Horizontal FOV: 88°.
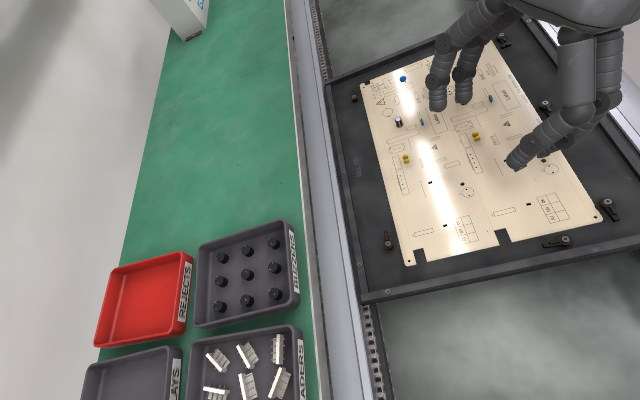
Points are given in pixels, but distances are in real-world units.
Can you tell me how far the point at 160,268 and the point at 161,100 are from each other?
14.32 inches

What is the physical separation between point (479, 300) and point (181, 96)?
0.590 metres

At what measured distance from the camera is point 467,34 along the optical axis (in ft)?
0.869

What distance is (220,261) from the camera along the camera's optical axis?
15.51 inches

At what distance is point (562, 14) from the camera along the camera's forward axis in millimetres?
201

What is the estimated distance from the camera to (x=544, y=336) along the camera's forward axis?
1.064 feet

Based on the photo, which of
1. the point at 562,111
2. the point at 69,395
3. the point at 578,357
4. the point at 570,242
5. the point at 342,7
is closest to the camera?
the point at 562,111

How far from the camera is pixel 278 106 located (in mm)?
503

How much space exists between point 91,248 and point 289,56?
511 millimetres

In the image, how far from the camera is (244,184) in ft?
1.494

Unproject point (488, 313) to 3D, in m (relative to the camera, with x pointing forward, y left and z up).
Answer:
(0.351, -0.178, -0.120)

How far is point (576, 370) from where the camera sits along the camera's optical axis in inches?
11.98

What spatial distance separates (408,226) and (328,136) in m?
0.174

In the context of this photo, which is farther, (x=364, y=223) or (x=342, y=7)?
(x=342, y=7)

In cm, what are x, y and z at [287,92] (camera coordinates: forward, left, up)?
(51.0, 5.0, 16.5)

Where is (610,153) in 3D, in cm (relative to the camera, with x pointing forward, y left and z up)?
(30.7, -26.8, 4.3)

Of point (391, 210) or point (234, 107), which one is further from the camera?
point (234, 107)

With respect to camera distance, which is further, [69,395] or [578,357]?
[69,395]

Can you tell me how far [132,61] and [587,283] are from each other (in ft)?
3.429

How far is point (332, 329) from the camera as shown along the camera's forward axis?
1.104ft

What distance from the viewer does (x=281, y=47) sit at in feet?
1.874

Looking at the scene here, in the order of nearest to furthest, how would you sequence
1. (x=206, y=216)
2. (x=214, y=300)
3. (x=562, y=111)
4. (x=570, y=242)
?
1. (x=562, y=111)
2. (x=570, y=242)
3. (x=214, y=300)
4. (x=206, y=216)

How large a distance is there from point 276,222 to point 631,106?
0.373m
